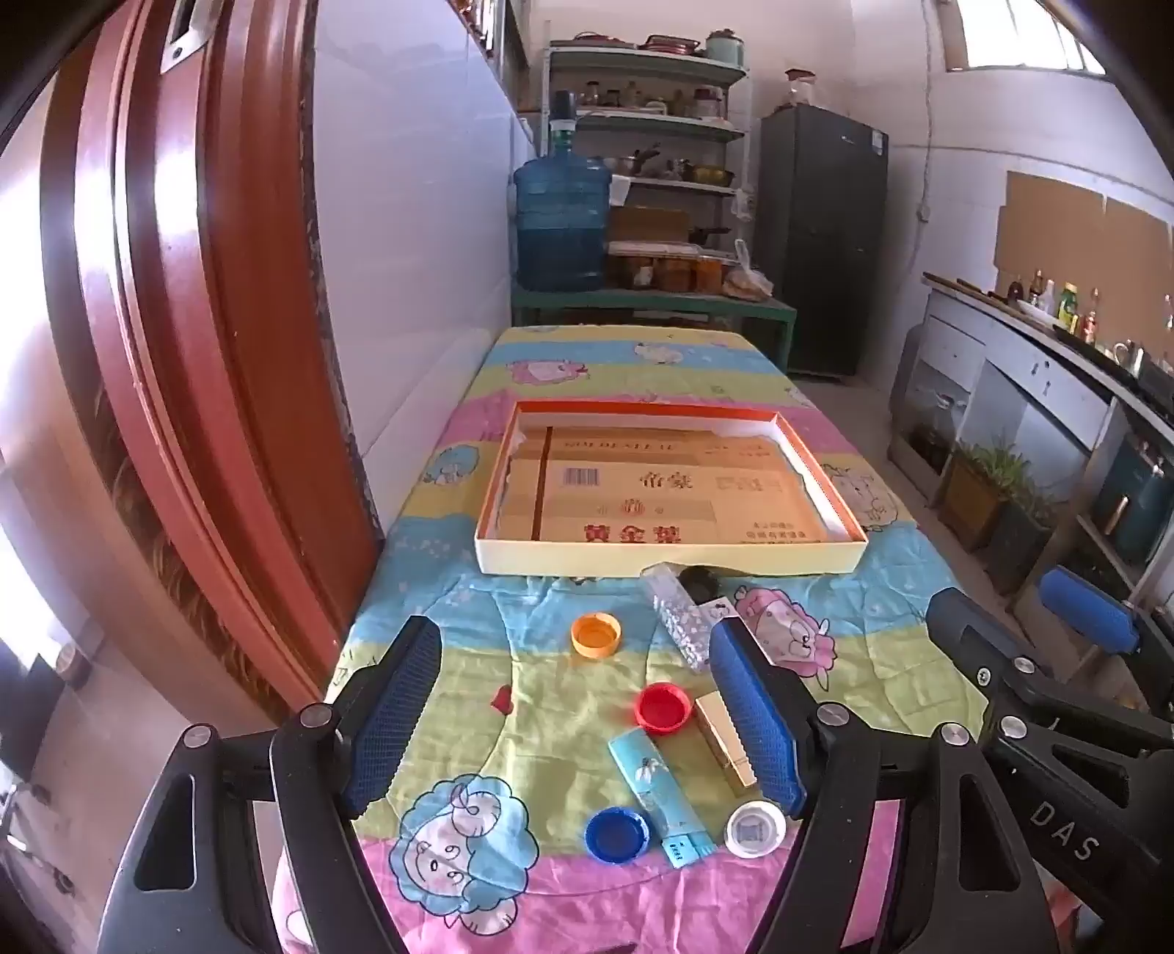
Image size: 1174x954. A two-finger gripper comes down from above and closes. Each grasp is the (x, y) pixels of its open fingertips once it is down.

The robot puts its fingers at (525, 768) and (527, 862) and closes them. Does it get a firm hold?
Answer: No

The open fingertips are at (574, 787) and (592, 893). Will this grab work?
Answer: No

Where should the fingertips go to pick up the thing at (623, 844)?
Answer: [[602, 796], [632, 877]]

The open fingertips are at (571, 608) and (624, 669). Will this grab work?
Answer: Yes

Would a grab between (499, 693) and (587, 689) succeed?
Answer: No

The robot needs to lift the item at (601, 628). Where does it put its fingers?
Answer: [[555, 635], [635, 640]]

